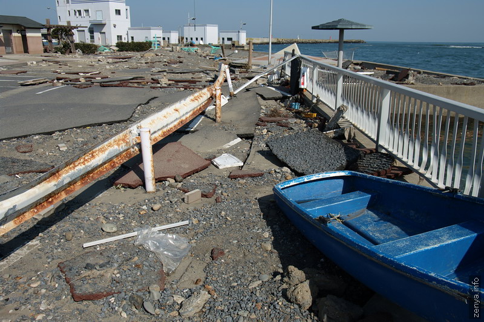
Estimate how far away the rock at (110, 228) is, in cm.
432.0
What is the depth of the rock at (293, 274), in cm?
337.1
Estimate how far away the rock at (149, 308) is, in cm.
316.2
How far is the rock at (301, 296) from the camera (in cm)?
317.8
